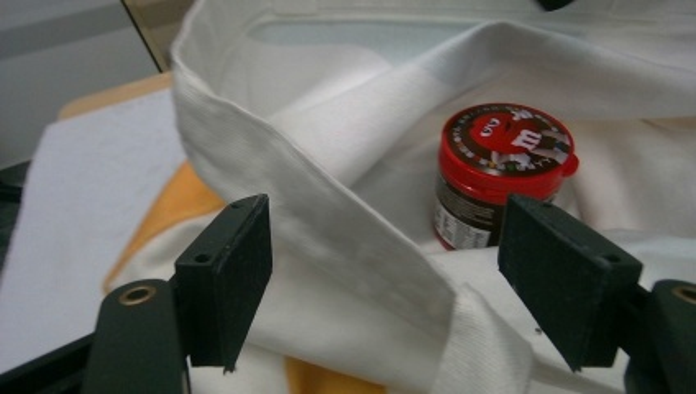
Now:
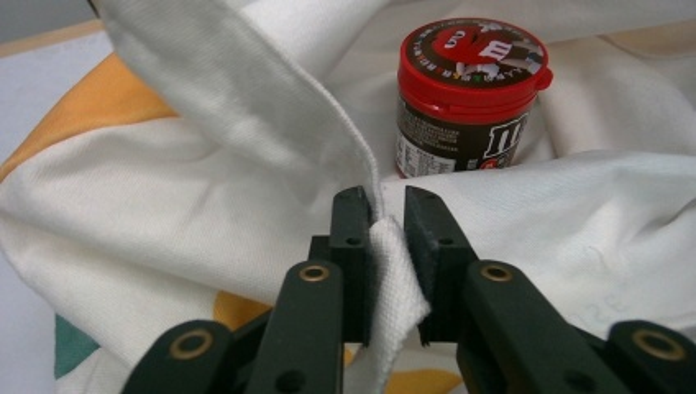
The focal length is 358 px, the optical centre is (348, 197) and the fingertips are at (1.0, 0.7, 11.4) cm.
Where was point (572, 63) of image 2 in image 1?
[600, 136]
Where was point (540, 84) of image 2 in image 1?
[568, 171]
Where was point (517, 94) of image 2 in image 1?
[546, 181]
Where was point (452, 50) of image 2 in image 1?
[488, 138]
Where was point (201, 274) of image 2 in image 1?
[275, 345]
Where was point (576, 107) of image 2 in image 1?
[604, 179]
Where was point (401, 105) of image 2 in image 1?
[441, 181]
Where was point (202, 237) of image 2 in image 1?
[273, 314]
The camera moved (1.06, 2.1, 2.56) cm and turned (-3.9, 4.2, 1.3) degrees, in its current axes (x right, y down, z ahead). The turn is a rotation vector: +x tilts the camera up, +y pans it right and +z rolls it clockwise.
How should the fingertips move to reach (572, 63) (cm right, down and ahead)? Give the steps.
In image 1: (600, 136)
Lens distortion: small
Corrected for the turn = (600, 136) rotated by (3.9, -4.2, -1.3) degrees = (564, 109)
Disparity in y = 109 − 63 = 46 px
Pixels from centre = 109 − 197 = -88 px
Depth = (focal length × move down − pixels from centre × move ahead) ÷ disparity = (358 × 2.1 − (-88) × 2.56) ÷ 46 = (751.8 − (-225.28)) ÷ 46 = 977.08 ÷ 46 = 21.2 cm
Right of the camera = (x − centre x) × depth ÷ focal length = (572 − 348) × 21.2 ÷ 358 = 13.3 cm
Down from the camera = (y − centre y) × depth ÷ focal length = (63 − 197) × 21.2 ÷ 358 = -7.9 cm
Offset = (right, down, depth) − fingertips = (13.3, -7.9, 21.2) − (1.0, 0.7, 11.4) = (12.3, -8.6, 9.8) cm
Between the fingers? no
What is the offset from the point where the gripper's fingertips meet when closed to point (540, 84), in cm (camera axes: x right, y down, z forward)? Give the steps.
In image 1: (568, 171)
Lens distortion: small
Corrected for the turn = (568, 171) rotated by (3.9, -4.2, -1.3) degrees = (534, 143)
Disparity in y = 143 − 84 = 59 px
Pixels from centre = 143 − 197 = -54 px
Depth = (focal length × move down − pixels from centre × move ahead) ÷ disparity = (358 × 2.1 − (-54) × 2.56) ÷ 59 = (751.8 − (-138.24)) ÷ 59 = 890.04 ÷ 59 = 15.1 cm
Right of the camera = (x − centre x) × depth ÷ focal length = (540 − 348) × 15.1 ÷ 358 = 8.1 cm
Down from the camera = (y − centre y) × depth ÷ focal length = (84 − 197) × 15.1 ÷ 358 = -4.8 cm
Offset = (right, down, depth) − fingertips = (8.1, -4.8, 15.1) − (1.0, 0.7, 11.4) = (7.1, -5.5, 3.7) cm
Between the fingers? no
